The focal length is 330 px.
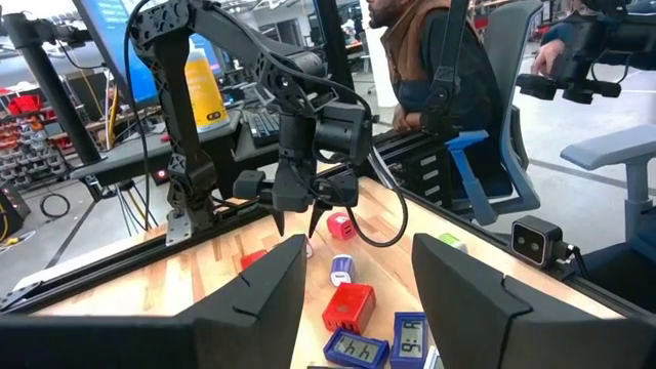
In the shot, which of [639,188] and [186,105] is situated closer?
[186,105]

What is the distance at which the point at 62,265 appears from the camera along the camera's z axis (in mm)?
710

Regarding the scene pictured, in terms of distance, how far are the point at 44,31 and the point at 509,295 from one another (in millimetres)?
1156

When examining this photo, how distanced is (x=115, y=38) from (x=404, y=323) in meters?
0.889

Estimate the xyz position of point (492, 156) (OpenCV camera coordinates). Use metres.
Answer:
(0.575, -0.112, 1.176)

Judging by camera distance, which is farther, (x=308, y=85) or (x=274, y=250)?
(x=308, y=85)

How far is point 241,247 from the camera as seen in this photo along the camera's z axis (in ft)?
2.027

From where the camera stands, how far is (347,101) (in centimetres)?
45.0

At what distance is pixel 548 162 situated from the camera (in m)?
2.293

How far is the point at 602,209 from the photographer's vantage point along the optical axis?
1.718 m

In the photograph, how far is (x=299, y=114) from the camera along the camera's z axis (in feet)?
1.439

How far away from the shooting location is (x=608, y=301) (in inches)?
13.19

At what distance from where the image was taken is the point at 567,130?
267.0 cm

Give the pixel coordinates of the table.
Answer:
[310, 275]

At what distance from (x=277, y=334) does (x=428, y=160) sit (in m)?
0.806

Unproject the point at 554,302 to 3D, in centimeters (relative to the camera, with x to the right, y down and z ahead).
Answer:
(4.2, 2.2, 6.3)

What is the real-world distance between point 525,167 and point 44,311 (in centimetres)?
151.4

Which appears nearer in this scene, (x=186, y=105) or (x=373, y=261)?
(x=373, y=261)
